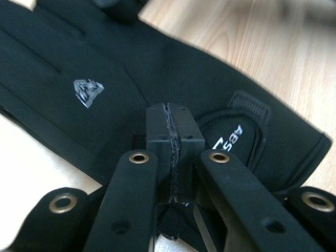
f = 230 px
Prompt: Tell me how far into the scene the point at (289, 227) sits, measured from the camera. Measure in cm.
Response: The camera is 4.9 cm from the point at (289, 227).

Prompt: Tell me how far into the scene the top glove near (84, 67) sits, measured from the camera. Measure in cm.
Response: The camera is 12.4 cm from the top glove near (84, 67).

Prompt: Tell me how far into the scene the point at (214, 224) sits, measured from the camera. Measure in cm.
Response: The camera is 6.9 cm from the point at (214, 224).

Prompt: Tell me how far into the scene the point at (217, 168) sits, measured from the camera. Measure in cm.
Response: The camera is 6.9 cm from the point at (217, 168).

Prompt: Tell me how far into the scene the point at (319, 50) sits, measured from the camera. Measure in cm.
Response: The camera is 24.7 cm from the point at (319, 50).

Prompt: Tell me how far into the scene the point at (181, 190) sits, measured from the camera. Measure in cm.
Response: The camera is 8.4 cm from the point at (181, 190).

